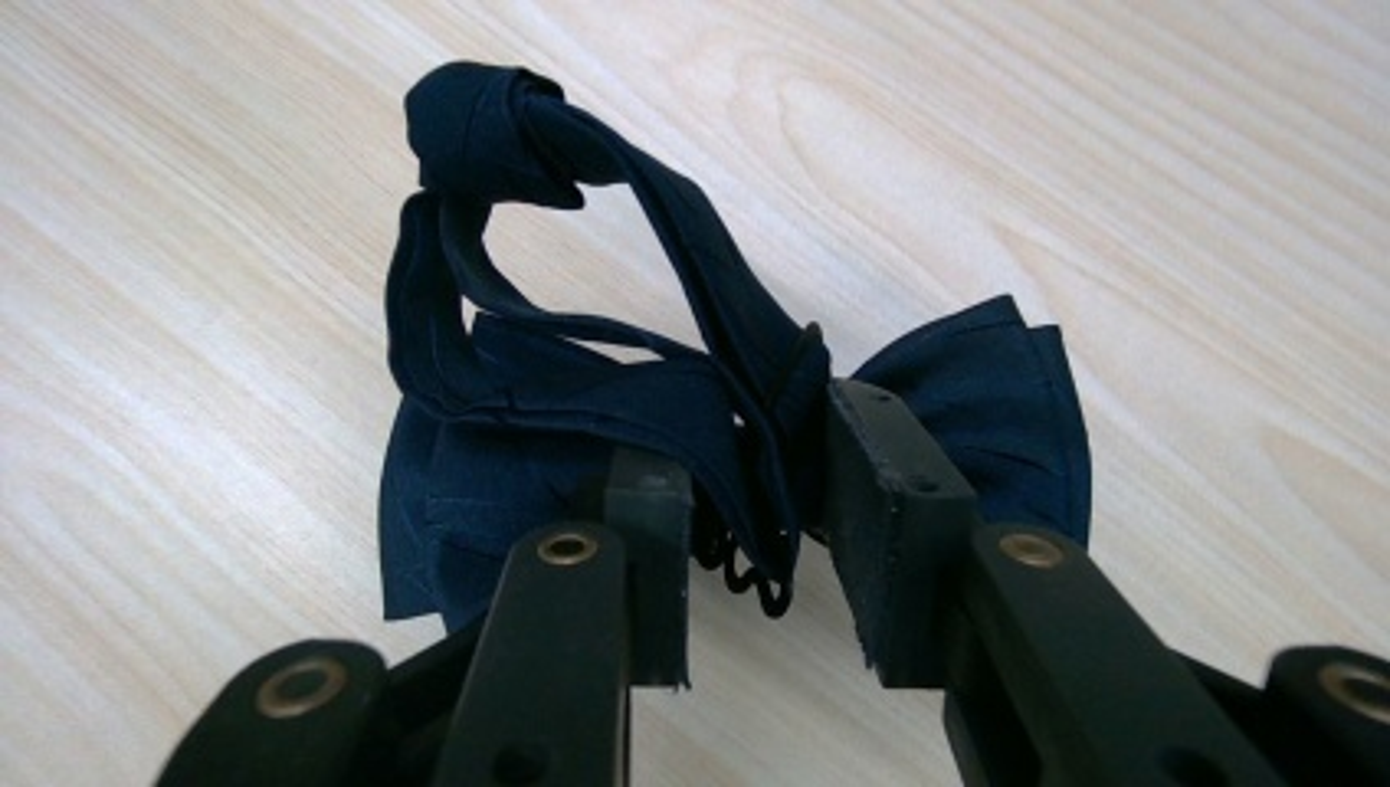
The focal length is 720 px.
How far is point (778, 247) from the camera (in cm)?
18.6
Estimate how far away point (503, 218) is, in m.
0.184
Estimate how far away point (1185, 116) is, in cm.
19.9
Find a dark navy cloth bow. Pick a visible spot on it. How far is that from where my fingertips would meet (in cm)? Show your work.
Where the fingertips would meet: pixel (750, 434), depth ≈ 11.2 cm
Dark navy cloth bow: pixel (522, 404), depth ≈ 10.3 cm
Forward = object depth − fingertip depth = 10.3 − 11.2 = -0.9 cm
Right of the fingertips ≈ -3.3 cm
Down from the fingertips ≈ -0.5 cm
Distance = √(forward² + right² + down²) = √((-0.9)² + (-3.3)² + (-0.5)²) = 3.5 cm
